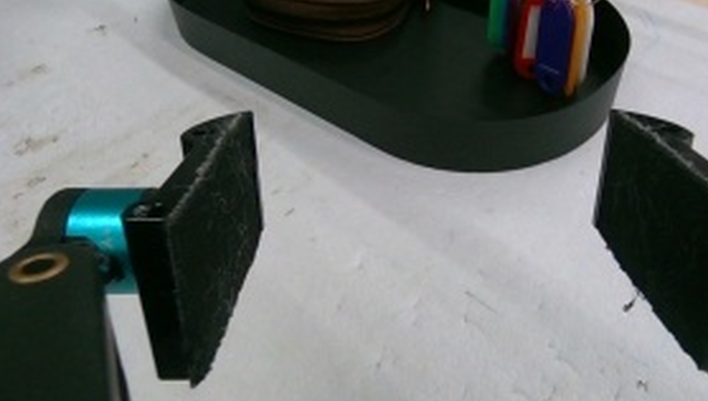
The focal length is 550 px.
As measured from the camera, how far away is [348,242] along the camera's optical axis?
0.736 feet

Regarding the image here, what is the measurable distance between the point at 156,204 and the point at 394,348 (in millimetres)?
128

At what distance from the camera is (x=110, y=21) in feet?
1.225

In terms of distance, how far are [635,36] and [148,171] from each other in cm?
27.8

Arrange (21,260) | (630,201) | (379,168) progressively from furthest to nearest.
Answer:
(379,168)
(630,201)
(21,260)

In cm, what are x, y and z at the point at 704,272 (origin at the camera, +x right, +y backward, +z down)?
(5.1, -7.8, 1.1)

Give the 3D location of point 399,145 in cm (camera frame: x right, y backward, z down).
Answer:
(2.1, -24.8, -2.5)

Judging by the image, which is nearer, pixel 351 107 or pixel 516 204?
pixel 516 204

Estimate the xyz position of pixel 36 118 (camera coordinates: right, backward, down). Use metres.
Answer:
(-0.170, -0.304, -0.045)

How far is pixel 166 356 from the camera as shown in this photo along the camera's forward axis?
0.083 m

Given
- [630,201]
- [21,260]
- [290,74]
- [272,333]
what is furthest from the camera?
[290,74]

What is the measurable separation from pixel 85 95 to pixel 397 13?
0.609 ft

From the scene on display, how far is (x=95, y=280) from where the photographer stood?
0.071 metres

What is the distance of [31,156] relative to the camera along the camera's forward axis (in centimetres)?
28.1

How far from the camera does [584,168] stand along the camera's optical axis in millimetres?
240

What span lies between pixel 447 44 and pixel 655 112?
0.387ft

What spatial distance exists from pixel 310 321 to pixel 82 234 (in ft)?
0.406

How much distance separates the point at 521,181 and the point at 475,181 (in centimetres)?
2.0

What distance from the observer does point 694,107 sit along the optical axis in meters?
0.262

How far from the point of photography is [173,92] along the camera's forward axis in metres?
0.309

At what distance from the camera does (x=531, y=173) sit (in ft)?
0.788

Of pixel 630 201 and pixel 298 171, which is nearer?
pixel 630 201

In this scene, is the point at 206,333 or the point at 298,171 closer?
the point at 206,333
